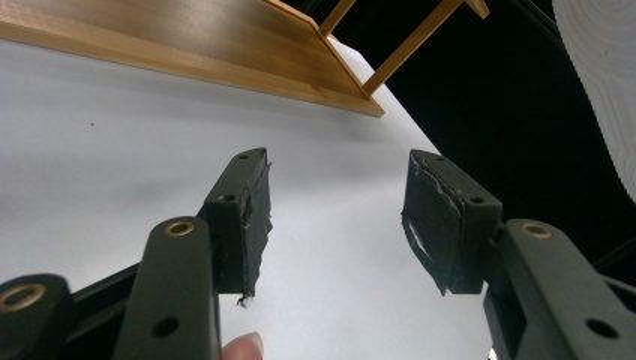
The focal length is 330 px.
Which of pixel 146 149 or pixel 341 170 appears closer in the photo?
pixel 146 149

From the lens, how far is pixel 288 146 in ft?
0.90

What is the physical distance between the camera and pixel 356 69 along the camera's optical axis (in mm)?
586

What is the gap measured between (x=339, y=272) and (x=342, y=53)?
480 mm

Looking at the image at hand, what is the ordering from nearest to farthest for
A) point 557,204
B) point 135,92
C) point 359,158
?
point 135,92
point 359,158
point 557,204

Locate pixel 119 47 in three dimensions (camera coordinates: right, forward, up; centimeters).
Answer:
(-12.3, 20.1, 8.2)

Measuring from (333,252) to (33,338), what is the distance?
191 mm

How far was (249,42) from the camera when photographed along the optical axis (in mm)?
341

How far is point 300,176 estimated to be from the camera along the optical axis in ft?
0.85

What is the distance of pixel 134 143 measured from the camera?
0.17m

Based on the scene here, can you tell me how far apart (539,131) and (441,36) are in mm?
499

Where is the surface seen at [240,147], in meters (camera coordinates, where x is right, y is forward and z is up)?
(-0.054, 0.231, 0.023)

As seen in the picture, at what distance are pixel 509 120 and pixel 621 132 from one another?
1.02 metres

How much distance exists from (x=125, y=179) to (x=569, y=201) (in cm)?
130.5

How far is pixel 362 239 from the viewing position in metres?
0.26

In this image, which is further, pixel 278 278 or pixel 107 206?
pixel 278 278

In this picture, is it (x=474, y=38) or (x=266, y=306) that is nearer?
(x=266, y=306)

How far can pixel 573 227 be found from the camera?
1.07 meters

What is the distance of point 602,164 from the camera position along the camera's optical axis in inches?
39.85

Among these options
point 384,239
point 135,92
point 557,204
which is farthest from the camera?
point 557,204

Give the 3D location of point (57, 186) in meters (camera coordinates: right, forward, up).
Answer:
(-0.109, 0.135, -0.003)

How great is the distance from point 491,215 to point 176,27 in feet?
0.91

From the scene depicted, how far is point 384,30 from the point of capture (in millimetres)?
1567
